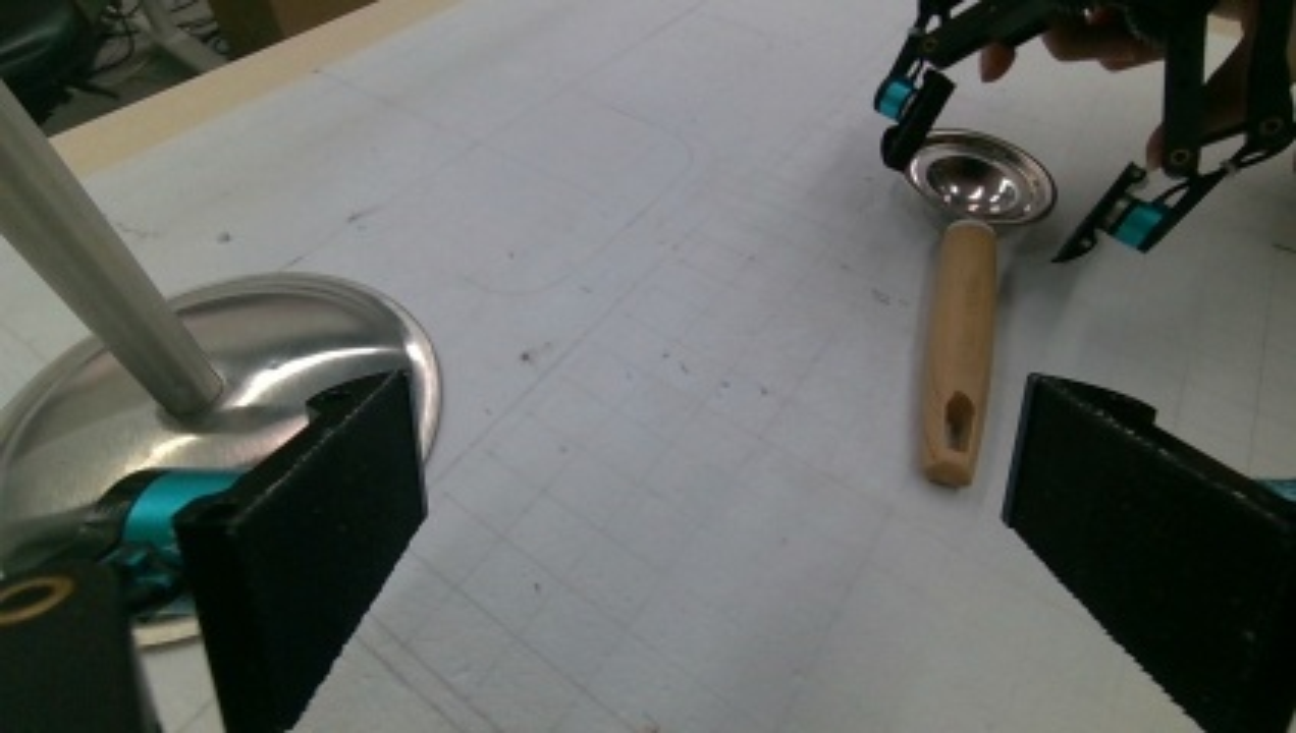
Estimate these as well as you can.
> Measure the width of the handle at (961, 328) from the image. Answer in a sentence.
For the handle at (961, 328), the width is 22 mm.
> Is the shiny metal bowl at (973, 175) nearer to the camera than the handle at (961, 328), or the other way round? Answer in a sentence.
Between the handle at (961, 328) and the shiny metal bowl at (973, 175), the one that comes first in depth is the handle.
